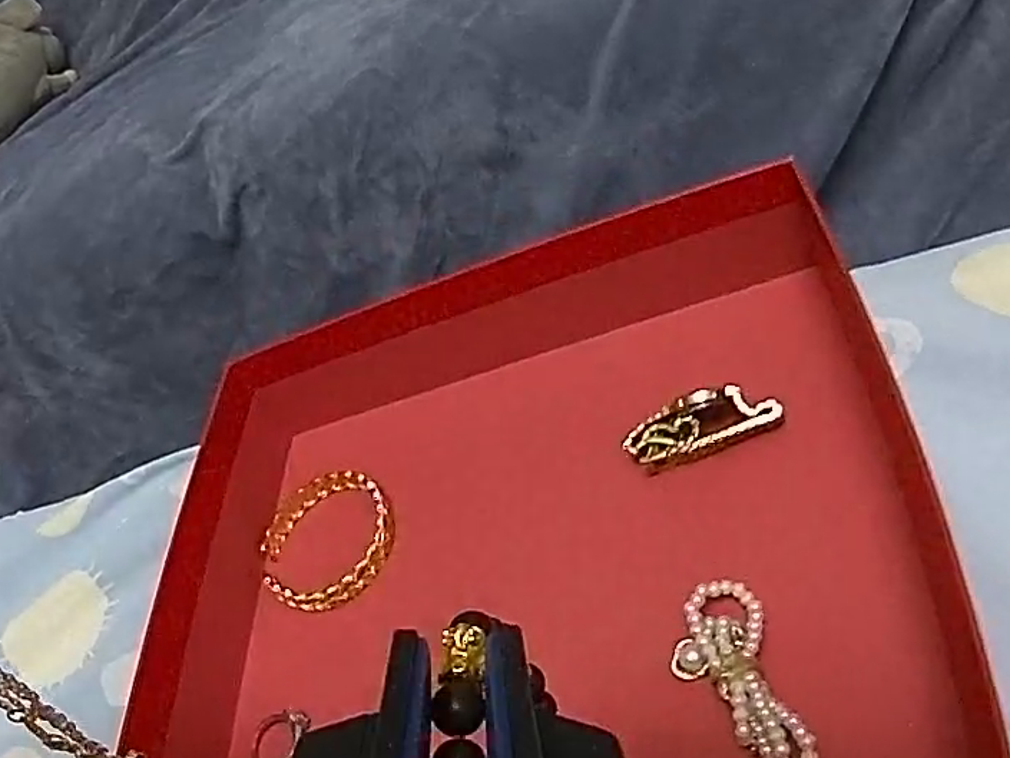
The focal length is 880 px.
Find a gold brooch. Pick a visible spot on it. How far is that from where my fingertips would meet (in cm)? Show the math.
Where the fingertips would meet: pixel (463, 667), depth ≈ 12.9 cm
Gold brooch: pixel (696, 421), depth ≈ 27.4 cm
Forward = object depth - fingertip depth = 27.4 - 12.9 = 14.5 cm
Right of the fingertips ≈ 7.5 cm
Down from the fingertips ≈ -3.7 cm
Straight-line distance = √(forward² + right² + down²) = √(14.5² + 7.5² + (-3.7)²) = 16.7 cm
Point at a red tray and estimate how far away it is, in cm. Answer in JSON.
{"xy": [490, 390], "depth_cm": 34.6}
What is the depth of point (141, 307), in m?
0.875
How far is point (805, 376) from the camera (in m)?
0.278
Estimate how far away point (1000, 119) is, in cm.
58.1
